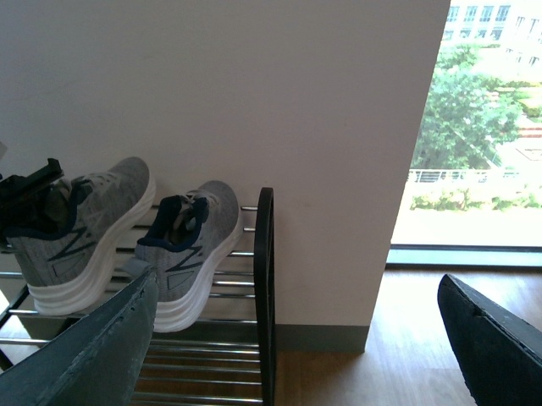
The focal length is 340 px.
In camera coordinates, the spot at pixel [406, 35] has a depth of 483 mm.
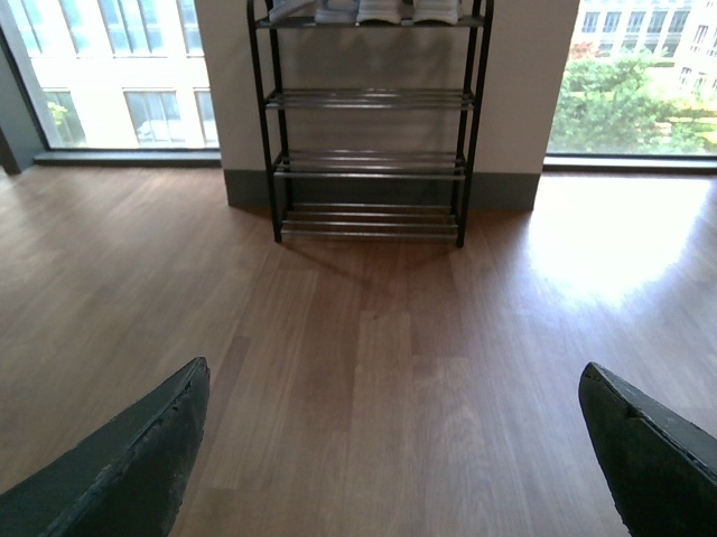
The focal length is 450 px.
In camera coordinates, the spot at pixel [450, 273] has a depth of 1086 mm.
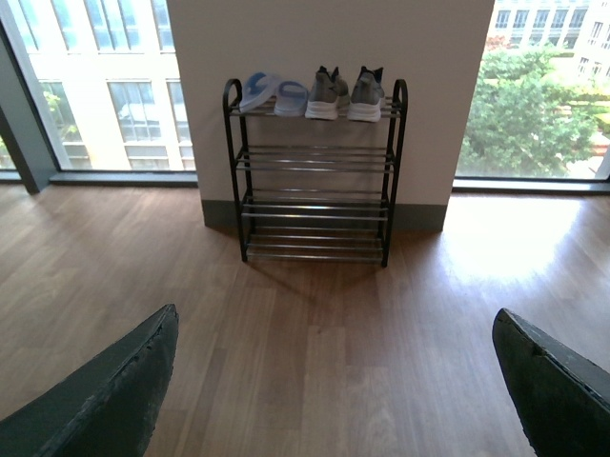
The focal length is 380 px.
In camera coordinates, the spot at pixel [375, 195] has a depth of 1454 mm.
